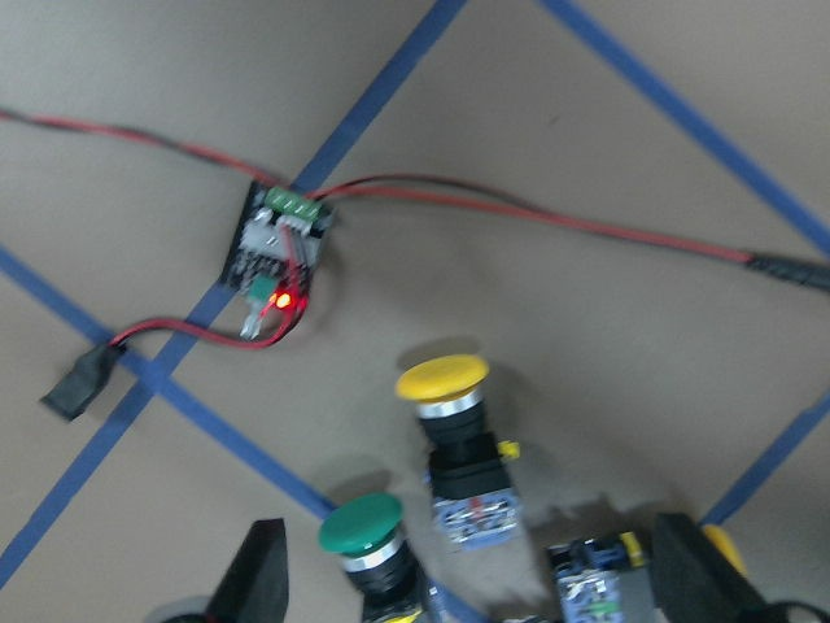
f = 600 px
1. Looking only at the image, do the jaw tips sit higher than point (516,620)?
Yes.
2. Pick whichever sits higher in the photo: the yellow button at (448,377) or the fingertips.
In the photo, the yellow button at (448,377) appears higher than the fingertips.
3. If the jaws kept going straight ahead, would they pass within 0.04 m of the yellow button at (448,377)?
Yes
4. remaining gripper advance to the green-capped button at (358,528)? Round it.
8 cm.
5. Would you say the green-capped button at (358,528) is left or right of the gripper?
Left, as far as I can tell.
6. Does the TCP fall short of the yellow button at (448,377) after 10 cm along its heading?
No
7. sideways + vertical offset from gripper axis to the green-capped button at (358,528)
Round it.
Shift 4 cm to the left and 4 cm down.
